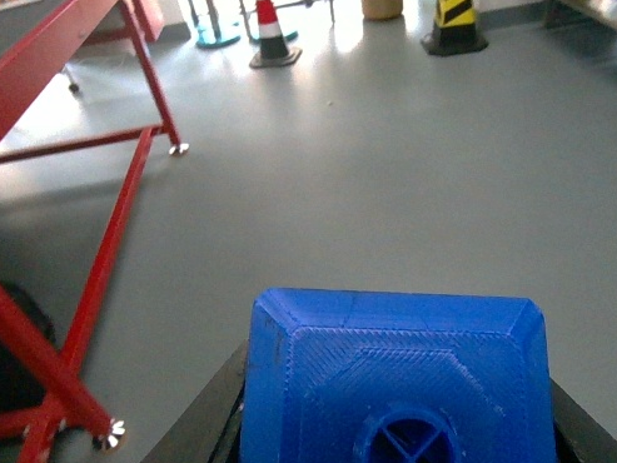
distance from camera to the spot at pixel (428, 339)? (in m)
Estimated at 0.065 metres.
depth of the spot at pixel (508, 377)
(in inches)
Somewhere near 2.5 inches.
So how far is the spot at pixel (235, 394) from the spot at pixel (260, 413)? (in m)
They're about 0.008 metres apart.
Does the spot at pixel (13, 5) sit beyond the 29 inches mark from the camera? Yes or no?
Yes
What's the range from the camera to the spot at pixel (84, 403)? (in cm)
Approximately 114.0 centimetres.
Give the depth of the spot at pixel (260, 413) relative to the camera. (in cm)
The camera is 6.8 centimetres from the spot at pixel (260, 413).
